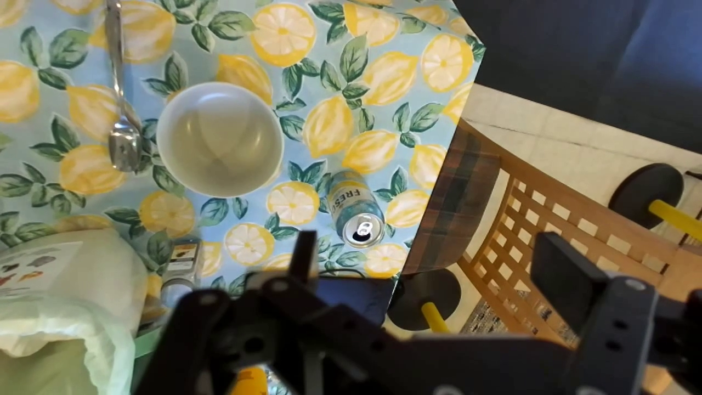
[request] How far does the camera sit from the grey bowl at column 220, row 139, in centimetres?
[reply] 53.3
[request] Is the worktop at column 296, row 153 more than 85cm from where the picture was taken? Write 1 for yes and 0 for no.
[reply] 0
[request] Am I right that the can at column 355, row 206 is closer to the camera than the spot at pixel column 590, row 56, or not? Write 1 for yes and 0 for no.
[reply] 1
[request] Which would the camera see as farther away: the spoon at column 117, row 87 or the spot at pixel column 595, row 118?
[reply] spot at pixel column 595, row 118
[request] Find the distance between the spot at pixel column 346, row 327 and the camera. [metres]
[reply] 0.090
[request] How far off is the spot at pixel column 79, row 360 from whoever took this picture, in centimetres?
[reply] 51.1
